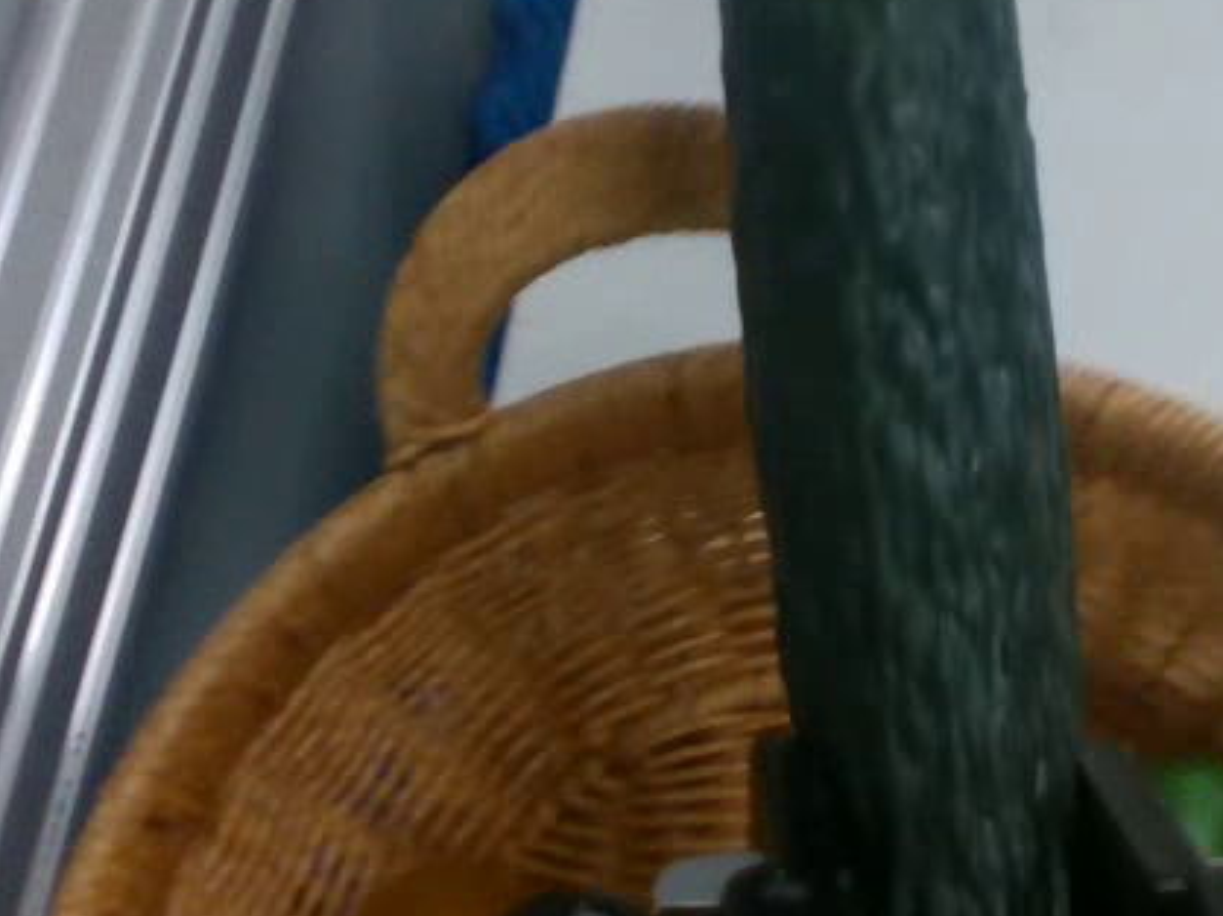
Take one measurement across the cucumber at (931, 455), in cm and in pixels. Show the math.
Real span: about 2.8 cm
Edge pixels: (759, 471), (1062, 443)
Span in pixels = sqrt((1062 - 759)^2 + (471 - 443)^2) = 304 px
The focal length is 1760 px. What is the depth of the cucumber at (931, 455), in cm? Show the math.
Depth = focal length * real span / span in pixels = 1760 * 2.8 / 304 = 16.2 cm
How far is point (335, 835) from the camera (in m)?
0.35
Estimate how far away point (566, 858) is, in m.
0.36
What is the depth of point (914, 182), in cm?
15.5
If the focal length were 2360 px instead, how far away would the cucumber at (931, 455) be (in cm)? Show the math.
Depth = focal length * real span / span in pixels = 2360 * 2.8 / 304 = 21.7 cm
